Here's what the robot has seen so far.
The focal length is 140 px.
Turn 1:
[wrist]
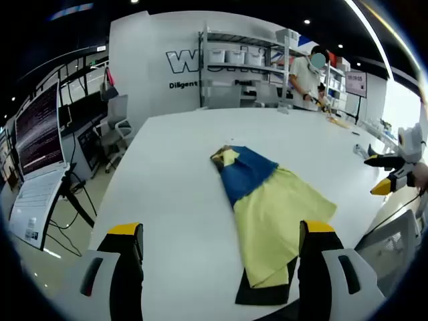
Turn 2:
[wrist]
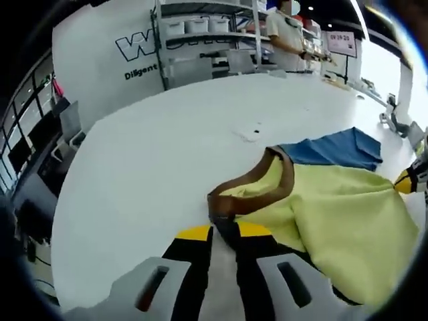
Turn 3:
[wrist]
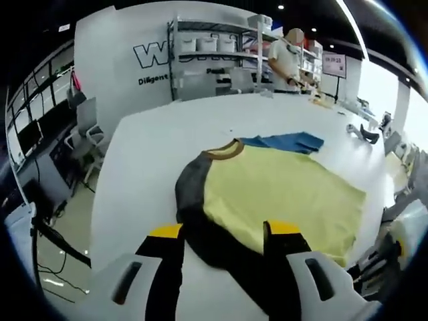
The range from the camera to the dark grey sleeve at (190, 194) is 10.1 inches.
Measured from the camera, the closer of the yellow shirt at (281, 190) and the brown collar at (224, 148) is the yellow shirt.
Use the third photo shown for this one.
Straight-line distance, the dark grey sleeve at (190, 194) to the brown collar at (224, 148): 7.6 inches.
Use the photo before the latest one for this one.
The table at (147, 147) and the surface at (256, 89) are 17.9 inches apart.
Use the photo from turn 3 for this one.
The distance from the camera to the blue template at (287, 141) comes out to 17.4 inches.
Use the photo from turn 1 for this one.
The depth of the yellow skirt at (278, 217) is 10.8 inches.
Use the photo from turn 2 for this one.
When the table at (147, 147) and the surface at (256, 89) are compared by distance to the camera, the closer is the table at (147, 147).
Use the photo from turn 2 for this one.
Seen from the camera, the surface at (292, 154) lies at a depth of 7.7 inches.
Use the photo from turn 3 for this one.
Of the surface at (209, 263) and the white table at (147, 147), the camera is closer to the surface at (209, 263).
